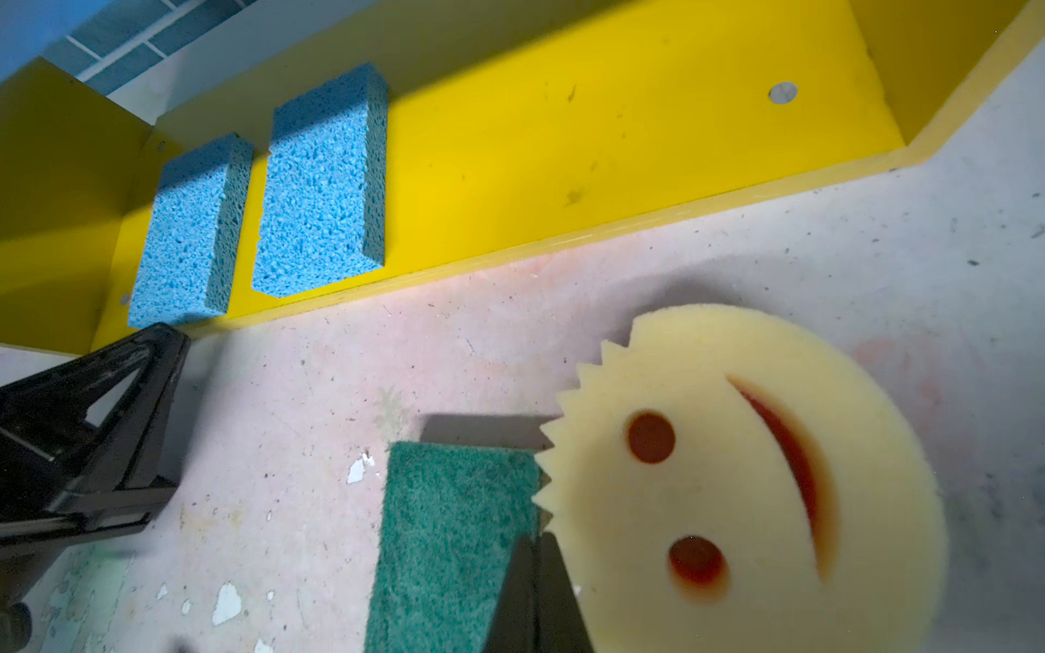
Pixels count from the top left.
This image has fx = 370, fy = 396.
Input: Counting items across the picture from one side, which side, left or right, should you count from for the round smiley sponge located at (738, 497) to be counted before the blue sponge located at (321, 243)?
Output: right
Input: A vertical line sweeps across the photo from left to right. Which does it reach last, the round smiley sponge located at (738, 497) or the green sponge located at (459, 509)?
Output: the round smiley sponge
Input: Applying a synthetic depth-of-field filter focused right near the lens, which would lose less detail, the round smiley sponge located at (738, 497) or the blue sponge located at (321, 243)?
Output: the round smiley sponge
Input: With only the camera's flash lighting them and equally reflective surfaces, which should I tell someone will look brighter, the round smiley sponge located at (738, 497) or the blue sponge located at (321, 243)?
Output: the round smiley sponge
